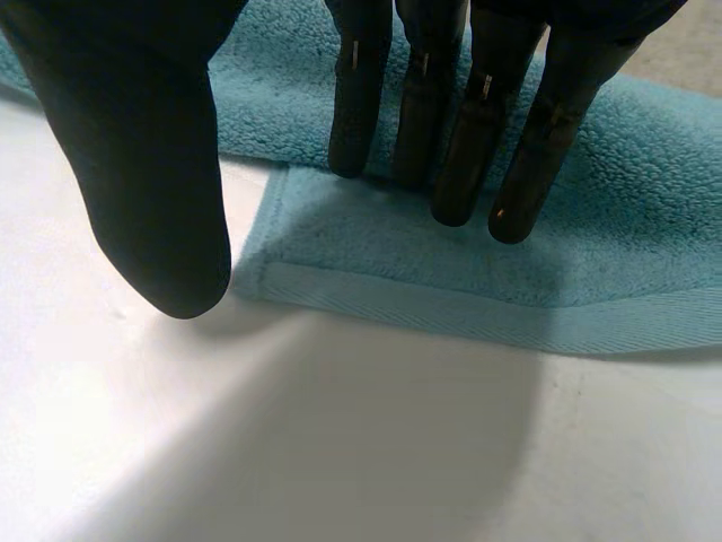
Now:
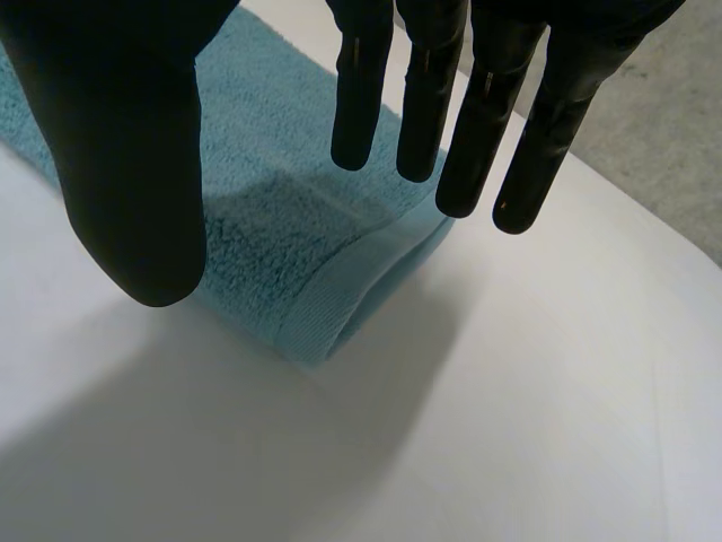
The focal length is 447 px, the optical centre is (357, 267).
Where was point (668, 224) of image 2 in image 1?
out of view
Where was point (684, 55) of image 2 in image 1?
out of view
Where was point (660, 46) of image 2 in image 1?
out of view
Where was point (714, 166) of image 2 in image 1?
out of view
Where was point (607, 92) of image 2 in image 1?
out of view
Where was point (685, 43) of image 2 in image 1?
out of view
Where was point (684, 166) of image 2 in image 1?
out of view
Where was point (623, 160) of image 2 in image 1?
out of view
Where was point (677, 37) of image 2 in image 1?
out of view
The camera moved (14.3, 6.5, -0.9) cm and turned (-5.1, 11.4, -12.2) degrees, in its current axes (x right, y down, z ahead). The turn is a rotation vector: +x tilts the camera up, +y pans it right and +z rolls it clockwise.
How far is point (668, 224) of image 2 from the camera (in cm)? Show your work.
Same point in image 1: out of view, so can't triangulate
Depth by eye ≈ 54.9 cm
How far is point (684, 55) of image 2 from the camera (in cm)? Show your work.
Same point in image 1: out of view, so can't triangulate
Depth by eye ≈ 47.6 cm
